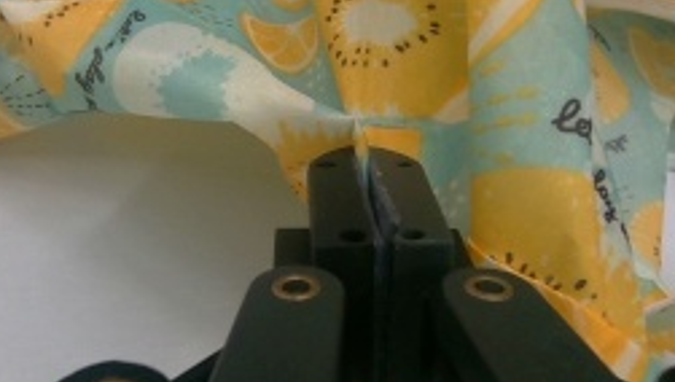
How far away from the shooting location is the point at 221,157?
218 mm

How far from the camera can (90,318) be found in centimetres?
17.2

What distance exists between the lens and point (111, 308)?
0.576 feet

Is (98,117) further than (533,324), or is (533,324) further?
(98,117)

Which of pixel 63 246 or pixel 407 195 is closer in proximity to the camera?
pixel 407 195

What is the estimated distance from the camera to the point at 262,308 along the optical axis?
0.07 m

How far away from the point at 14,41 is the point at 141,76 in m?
0.04

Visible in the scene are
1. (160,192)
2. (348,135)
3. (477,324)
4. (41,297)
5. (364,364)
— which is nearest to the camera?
(477,324)

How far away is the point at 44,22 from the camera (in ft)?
0.52

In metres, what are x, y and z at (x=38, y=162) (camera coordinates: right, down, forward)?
(-0.103, -0.010, 0.197)

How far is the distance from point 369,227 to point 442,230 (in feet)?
0.04

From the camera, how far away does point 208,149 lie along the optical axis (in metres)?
0.22

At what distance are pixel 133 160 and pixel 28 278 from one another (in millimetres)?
55

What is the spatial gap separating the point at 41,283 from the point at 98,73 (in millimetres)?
68

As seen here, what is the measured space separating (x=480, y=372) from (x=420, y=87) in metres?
0.09

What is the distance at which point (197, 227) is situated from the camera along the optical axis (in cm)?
19.9

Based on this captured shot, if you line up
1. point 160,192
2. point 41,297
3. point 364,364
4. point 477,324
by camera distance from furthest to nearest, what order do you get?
1. point 160,192
2. point 41,297
3. point 364,364
4. point 477,324

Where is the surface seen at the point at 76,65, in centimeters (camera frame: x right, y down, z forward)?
(-7.0, -3.4, 15.5)

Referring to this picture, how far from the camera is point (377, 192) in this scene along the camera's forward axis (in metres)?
0.10

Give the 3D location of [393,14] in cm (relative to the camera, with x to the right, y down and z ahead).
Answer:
(1.4, -4.5, 15.2)

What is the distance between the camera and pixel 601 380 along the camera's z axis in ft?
0.20

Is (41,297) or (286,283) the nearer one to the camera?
(286,283)

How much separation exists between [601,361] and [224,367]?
0.134 ft
